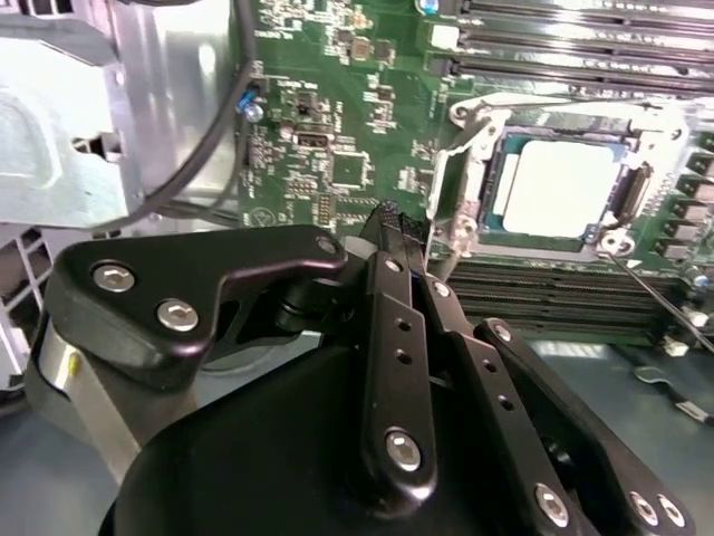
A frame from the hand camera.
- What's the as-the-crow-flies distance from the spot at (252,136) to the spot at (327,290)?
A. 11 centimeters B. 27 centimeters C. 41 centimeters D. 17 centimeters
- A
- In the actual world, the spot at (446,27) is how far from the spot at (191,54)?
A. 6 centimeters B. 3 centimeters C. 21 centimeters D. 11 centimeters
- D
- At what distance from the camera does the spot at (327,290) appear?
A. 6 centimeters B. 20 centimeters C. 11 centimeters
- C
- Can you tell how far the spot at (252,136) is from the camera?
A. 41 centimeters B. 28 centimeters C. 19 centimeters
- C
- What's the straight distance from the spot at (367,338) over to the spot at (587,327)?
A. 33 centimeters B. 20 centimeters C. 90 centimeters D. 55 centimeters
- B
